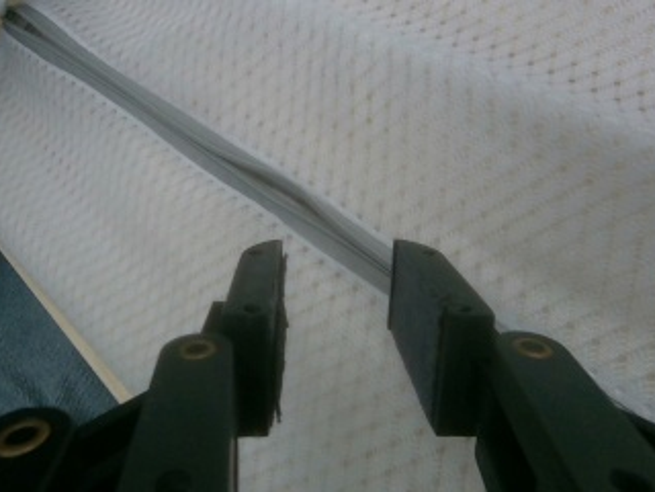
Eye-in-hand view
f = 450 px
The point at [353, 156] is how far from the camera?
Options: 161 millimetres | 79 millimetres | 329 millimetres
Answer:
161 millimetres
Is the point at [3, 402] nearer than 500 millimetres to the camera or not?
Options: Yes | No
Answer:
Yes
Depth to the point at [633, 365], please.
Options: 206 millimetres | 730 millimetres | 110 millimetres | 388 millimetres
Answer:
110 millimetres
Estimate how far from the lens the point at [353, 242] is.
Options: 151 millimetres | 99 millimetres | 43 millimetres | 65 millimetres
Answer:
151 millimetres
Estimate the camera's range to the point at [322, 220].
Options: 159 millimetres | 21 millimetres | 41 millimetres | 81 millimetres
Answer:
159 millimetres
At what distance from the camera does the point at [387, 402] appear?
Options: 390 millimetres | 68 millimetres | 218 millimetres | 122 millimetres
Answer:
122 millimetres
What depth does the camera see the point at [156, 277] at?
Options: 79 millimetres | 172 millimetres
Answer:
172 millimetres
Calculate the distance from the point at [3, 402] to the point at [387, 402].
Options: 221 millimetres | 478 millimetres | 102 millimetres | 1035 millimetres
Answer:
221 millimetres
